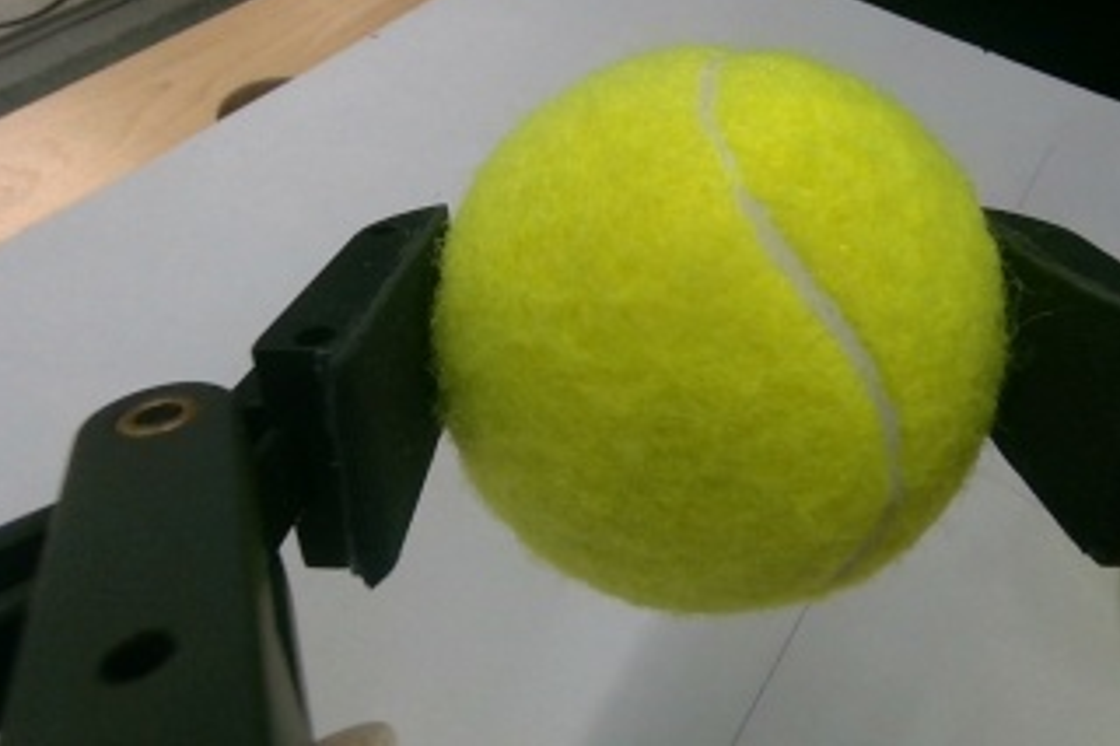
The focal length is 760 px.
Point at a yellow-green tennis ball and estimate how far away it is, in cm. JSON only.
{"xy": [715, 327], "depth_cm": 7.4}
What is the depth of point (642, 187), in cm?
7.7
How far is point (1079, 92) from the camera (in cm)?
38.7
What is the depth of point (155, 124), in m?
0.350
